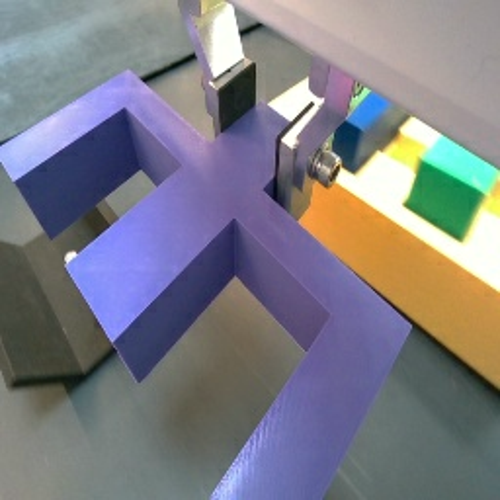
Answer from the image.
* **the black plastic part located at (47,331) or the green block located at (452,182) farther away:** The black plastic part.
